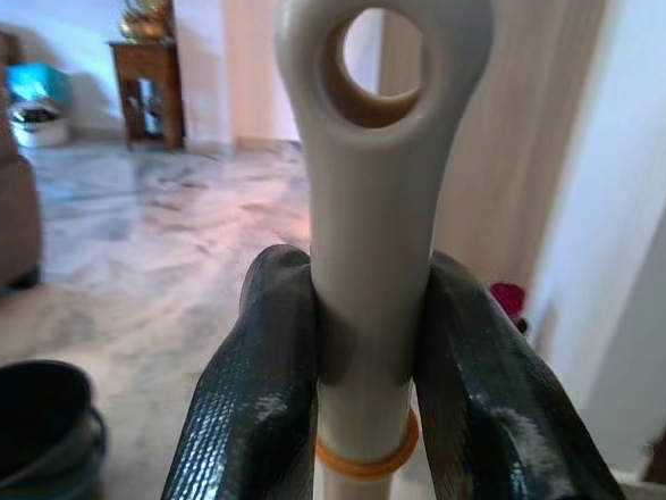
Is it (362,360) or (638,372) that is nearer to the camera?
(362,360)

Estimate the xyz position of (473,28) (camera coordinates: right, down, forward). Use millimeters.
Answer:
(23, -37, 77)

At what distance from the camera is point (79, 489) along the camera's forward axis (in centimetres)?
77.0

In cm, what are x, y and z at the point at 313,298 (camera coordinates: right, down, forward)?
(-0.3, 0.8, 7.9)

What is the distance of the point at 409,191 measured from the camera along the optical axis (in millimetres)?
65

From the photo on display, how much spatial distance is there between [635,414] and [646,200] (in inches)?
15.30

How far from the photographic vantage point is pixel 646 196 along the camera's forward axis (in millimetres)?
705

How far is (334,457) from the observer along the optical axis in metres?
0.10

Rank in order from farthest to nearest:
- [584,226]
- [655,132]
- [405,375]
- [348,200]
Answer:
[584,226]
[655,132]
[405,375]
[348,200]

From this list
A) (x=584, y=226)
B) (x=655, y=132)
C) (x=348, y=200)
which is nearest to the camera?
(x=348, y=200)

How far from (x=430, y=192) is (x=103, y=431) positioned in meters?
0.94

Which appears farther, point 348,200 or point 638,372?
point 638,372

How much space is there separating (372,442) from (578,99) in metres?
1.07

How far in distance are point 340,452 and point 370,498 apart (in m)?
0.02

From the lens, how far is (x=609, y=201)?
81.1 centimetres

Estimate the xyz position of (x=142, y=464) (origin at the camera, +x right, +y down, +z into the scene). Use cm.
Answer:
(-38.7, 43.3, 93.6)

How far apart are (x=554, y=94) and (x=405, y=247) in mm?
1063

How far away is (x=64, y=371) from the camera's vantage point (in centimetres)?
83.0

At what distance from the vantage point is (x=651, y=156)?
700 mm

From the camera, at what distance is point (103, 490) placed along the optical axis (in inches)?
33.95

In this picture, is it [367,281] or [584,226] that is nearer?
[367,281]

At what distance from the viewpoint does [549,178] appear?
3.468 ft
